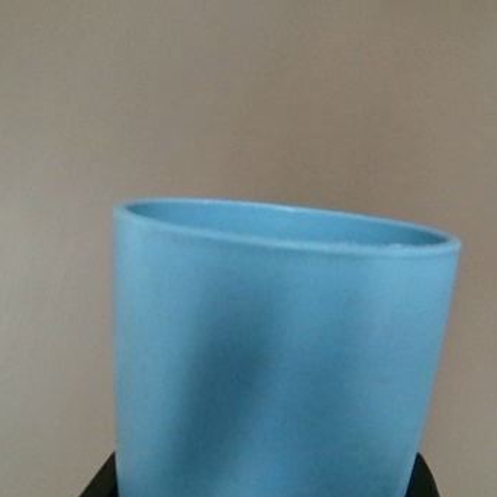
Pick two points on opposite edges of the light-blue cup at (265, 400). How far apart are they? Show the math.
Physical size ≈ 6.1 cm
Edges: (116, 400), (428, 400)
Apparent size = 428 − 116 = 312 px
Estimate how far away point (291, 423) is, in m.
0.095
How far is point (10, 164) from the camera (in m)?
0.490
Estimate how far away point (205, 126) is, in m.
0.548
